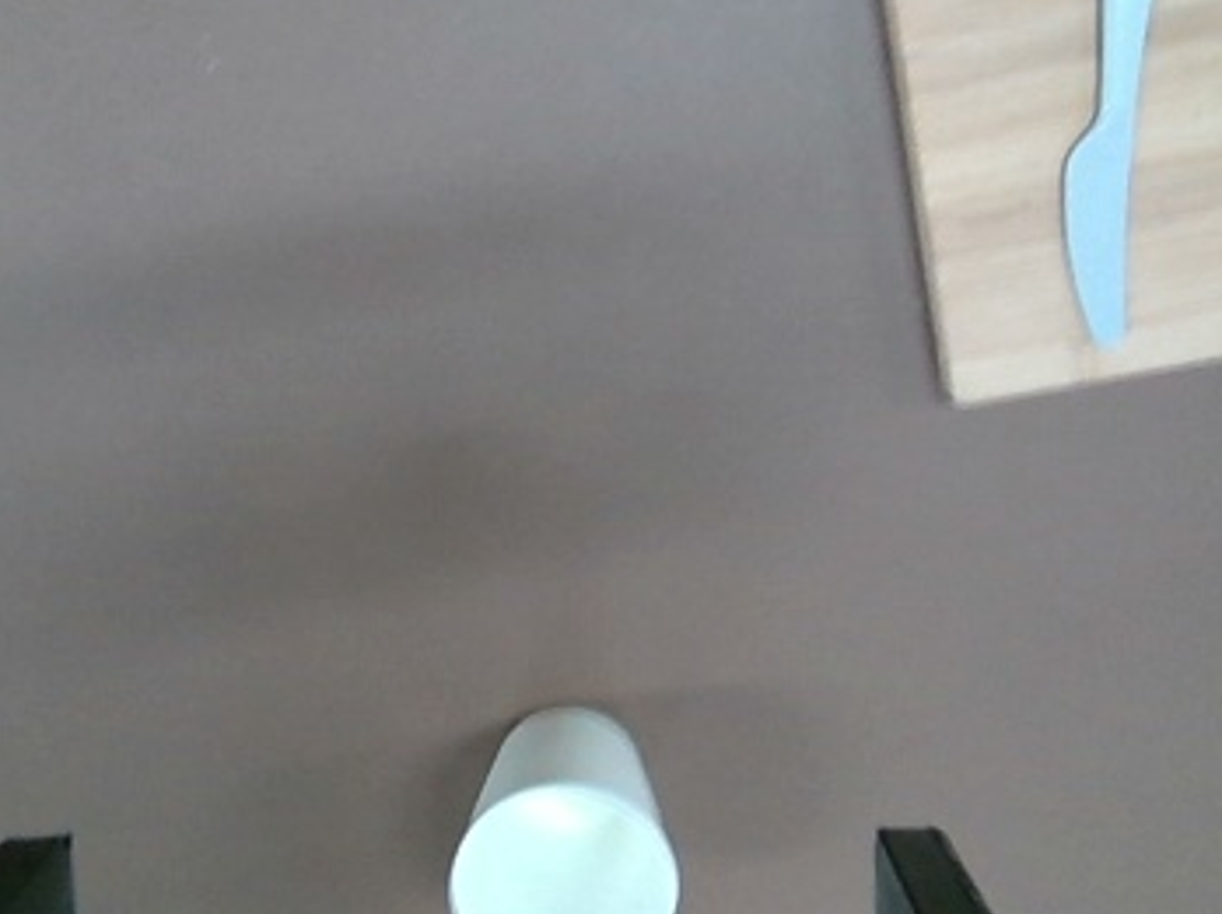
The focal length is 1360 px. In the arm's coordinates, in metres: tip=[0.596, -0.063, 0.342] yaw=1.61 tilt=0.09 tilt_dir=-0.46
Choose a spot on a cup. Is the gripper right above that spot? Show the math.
Cup: at (568, 877)
Spot straight below the gripper: (565, 344)
Offset right in the image ≈ 0.001 m
Offset up in the image ≈ -0.167 m
Image right, in the arm's axes = (cos(yaw), sin(yaw)) = (cos(1.61), sin(1.61)) = (-0.039, 0.999)
Image up, in the arm's axes = (-sin(yaw), cos(yaw)) = (-0.999, -0.039)
Move = offset right × image right + offset up × image up = 0.001 × (-0.039, 0.999) + (-0.167) × (-0.999, -0.039) = (0.167, 0.008) m
New position = tip + move = (0.596, -0.063) + (0.167, 0.008) = (0.763, -0.055) m
Length of the move = √(0.167² + 0.008²) = 0.167 m
Lined up (within 0.02 m)? 0.167 ≥ 0.02, so no
